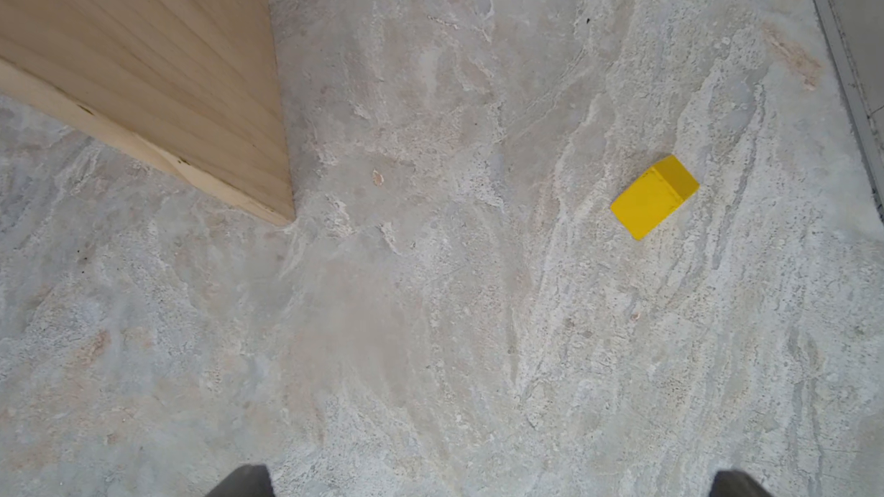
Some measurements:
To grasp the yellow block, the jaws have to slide right.
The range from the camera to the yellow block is thirty-two centimetres.
